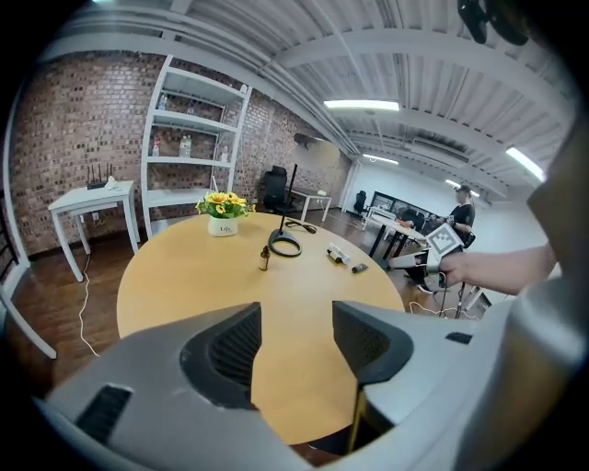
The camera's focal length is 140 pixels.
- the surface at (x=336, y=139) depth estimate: 3993 mm.
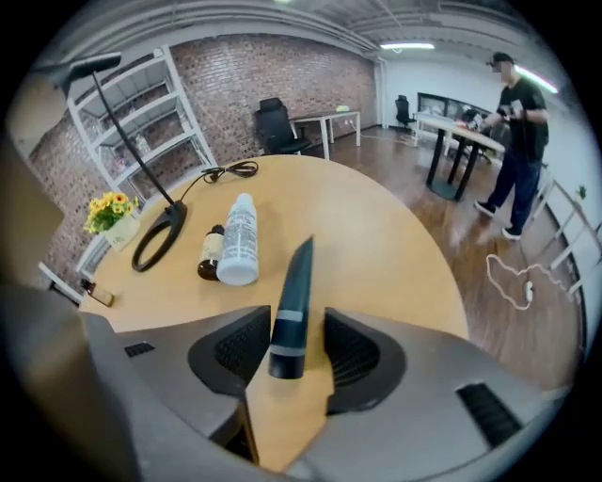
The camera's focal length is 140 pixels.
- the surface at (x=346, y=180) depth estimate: 246 mm.
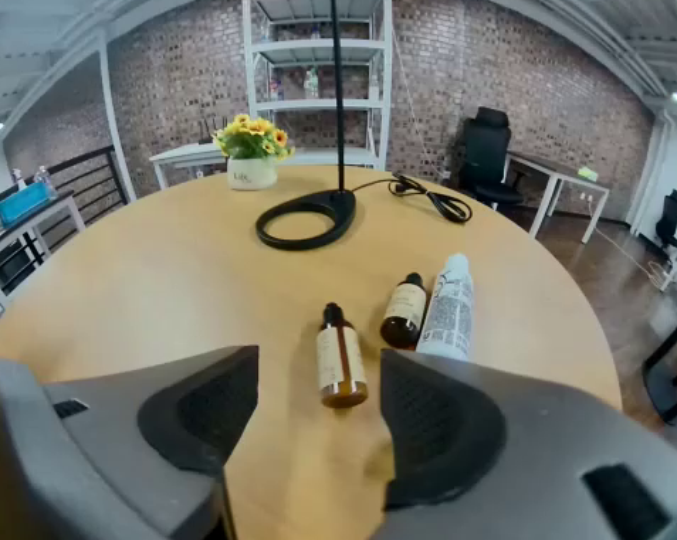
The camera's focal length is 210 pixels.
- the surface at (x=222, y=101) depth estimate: 1597 mm.
